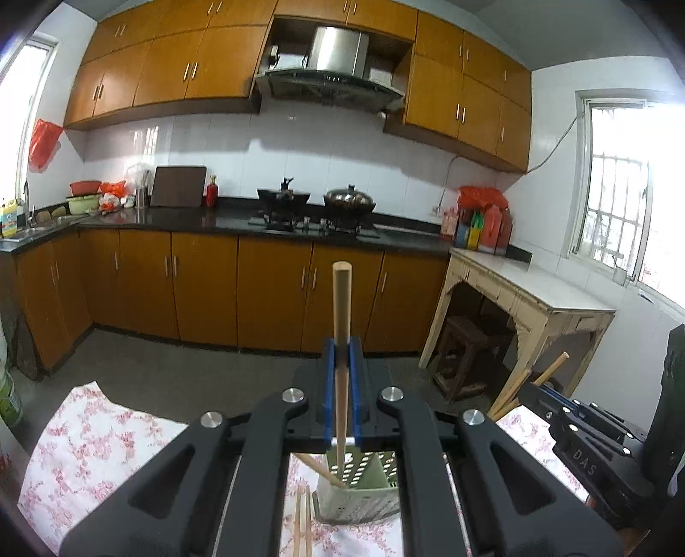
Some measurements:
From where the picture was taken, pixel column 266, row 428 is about 0.06 meters away.
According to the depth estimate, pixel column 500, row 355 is 1.47 meters from the camera.
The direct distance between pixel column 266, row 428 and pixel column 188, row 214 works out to 1.62 meters.
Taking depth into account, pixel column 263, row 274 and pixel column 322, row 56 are 1.33 meters apart.
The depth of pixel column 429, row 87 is 1.23 meters.
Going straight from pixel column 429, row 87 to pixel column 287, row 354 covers 1.88 meters.
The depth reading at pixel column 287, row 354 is 1.54 meters.
